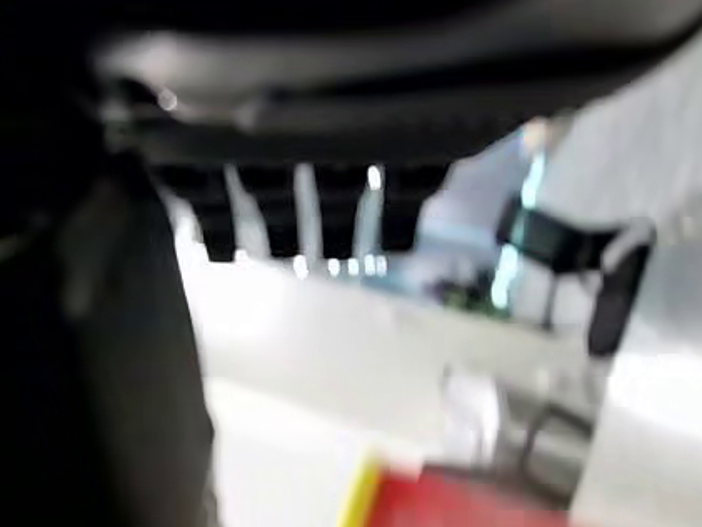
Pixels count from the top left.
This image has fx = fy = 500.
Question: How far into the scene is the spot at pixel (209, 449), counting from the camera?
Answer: 0.094m

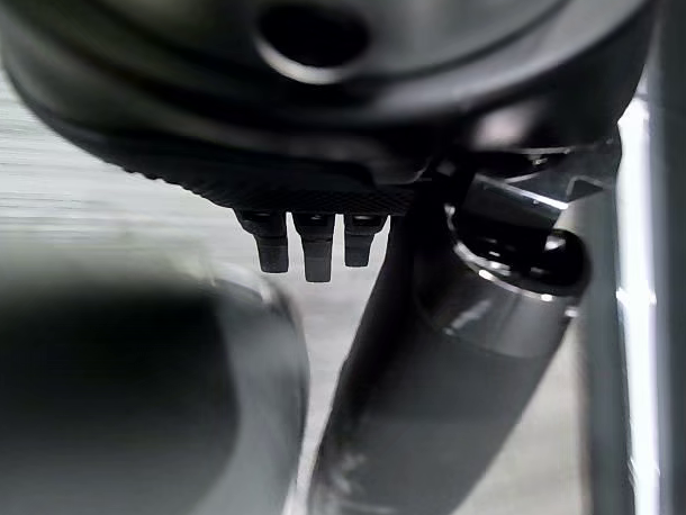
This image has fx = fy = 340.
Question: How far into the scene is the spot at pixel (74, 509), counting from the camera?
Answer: 0.165m

